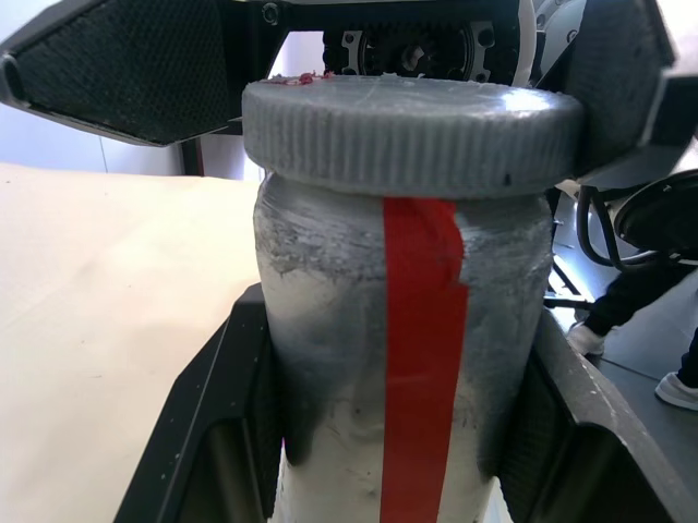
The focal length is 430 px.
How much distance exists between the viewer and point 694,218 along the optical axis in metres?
0.24

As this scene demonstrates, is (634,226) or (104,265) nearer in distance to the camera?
(634,226)

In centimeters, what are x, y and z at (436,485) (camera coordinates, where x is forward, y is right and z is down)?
(6.9, 1.4, 3.6)

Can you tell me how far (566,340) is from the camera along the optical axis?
2.72 inches

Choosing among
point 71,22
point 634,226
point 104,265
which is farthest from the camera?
point 104,265

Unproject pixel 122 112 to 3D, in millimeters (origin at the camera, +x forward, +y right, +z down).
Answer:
(71, -38, -25)

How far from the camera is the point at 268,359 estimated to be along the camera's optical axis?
0.07 metres

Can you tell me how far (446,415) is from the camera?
63 millimetres

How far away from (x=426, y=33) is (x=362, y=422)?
9.6 cm

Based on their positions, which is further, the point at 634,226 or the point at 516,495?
the point at 634,226

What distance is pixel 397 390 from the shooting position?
2.40 inches

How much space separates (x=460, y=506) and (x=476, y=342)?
0.03 m

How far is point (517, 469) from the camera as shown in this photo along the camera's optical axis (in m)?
0.07

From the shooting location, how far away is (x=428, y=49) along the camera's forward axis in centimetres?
11.1

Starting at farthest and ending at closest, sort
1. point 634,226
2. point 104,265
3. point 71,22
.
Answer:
point 104,265 → point 634,226 → point 71,22

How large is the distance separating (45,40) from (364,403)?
7.0cm

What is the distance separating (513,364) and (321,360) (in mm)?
28

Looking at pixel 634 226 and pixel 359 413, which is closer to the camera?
pixel 359 413

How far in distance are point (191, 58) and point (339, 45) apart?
1.94 inches

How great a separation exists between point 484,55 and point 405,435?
0.09 metres

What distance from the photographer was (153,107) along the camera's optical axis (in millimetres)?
75

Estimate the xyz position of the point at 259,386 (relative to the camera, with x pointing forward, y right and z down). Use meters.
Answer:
(0.063, -0.013, 0.018)

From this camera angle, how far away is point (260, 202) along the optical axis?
0.210 feet
